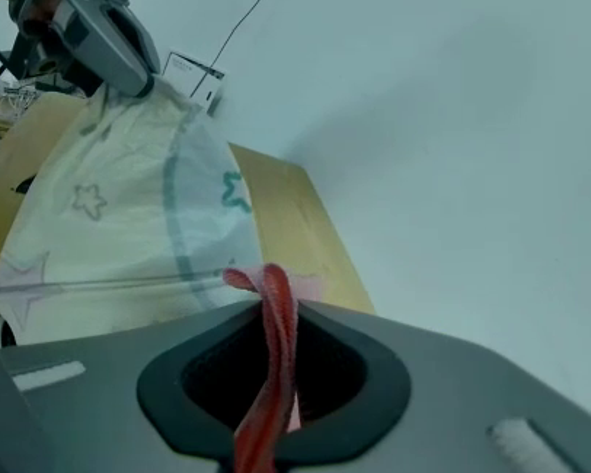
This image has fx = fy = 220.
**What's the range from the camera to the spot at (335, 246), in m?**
0.467m

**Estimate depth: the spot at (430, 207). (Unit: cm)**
35.4cm

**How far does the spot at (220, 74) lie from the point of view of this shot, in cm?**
85.7cm

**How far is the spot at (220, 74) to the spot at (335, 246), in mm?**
1007mm

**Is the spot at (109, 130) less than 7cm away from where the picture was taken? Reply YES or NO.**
NO

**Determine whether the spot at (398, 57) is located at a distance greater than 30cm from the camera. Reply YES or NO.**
YES

